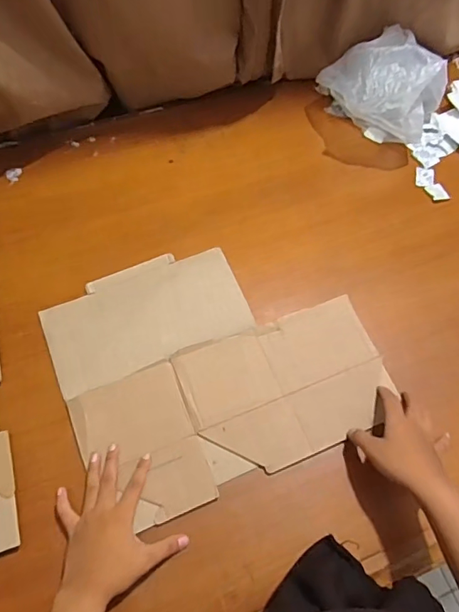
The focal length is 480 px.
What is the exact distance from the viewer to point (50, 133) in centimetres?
78.7

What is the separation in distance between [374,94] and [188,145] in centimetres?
29.4

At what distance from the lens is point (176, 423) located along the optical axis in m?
0.593

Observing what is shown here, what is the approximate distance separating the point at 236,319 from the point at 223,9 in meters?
0.421

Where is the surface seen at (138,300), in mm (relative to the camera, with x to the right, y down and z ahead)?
(-124, -7, 658)

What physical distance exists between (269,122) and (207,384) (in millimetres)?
464

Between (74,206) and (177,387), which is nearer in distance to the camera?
(177,387)

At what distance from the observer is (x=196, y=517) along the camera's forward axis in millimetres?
550

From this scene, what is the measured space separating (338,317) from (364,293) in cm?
7.4

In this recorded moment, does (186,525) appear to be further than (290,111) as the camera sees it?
No

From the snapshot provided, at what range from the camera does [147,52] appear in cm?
64.7

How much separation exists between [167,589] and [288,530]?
5.67 inches

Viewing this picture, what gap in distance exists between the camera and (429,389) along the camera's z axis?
644mm

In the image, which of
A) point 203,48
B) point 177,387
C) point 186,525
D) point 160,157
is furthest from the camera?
point 160,157

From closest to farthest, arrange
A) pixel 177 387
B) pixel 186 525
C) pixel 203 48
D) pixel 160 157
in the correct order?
pixel 186 525, pixel 177 387, pixel 203 48, pixel 160 157

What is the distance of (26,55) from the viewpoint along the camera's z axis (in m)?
0.602

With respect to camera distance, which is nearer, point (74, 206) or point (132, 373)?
point (132, 373)

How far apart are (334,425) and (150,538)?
0.824ft

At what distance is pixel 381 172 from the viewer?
2.518ft

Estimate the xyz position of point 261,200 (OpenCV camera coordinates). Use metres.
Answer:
(0.049, -0.162, 0.743)

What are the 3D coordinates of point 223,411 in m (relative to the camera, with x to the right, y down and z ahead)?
(-0.007, 0.131, 0.601)

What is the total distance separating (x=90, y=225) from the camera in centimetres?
73.2

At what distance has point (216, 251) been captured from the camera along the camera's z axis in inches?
27.29
